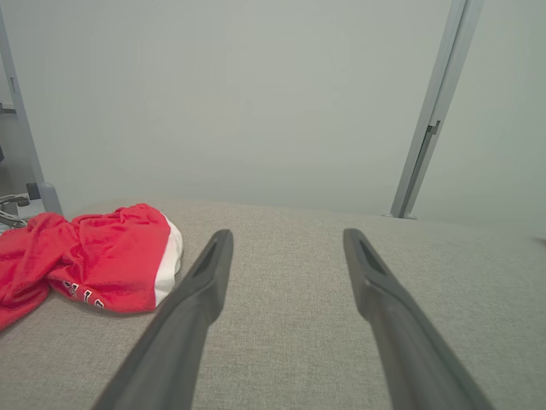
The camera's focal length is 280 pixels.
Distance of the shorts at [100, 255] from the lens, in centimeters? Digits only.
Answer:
27.0
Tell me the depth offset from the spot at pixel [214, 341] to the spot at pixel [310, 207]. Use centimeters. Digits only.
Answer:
52.9
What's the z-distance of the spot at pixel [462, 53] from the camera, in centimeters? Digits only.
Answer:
58.3
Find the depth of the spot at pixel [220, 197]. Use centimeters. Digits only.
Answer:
74.3
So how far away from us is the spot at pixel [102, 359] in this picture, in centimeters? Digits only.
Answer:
20.3
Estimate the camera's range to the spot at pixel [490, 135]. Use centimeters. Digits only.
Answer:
65.1
